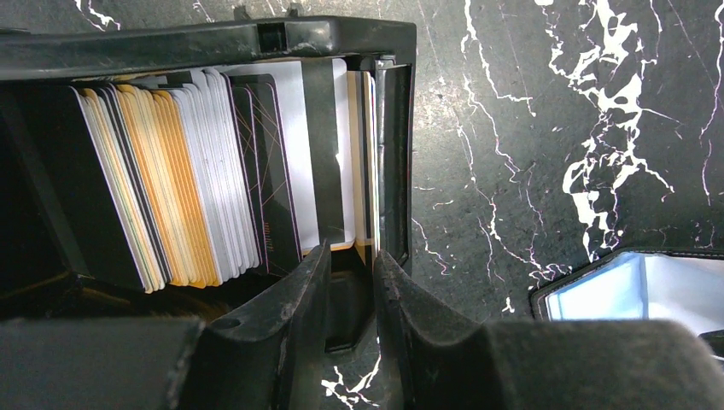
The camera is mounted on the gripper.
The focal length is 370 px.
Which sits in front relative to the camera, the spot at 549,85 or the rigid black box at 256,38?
The rigid black box at 256,38
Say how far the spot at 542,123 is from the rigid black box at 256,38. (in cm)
17.4cm
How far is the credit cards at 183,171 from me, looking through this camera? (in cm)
14.1cm
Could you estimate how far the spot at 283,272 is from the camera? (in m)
0.168m
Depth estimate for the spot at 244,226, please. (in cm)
15.7cm
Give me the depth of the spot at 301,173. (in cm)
15.4cm
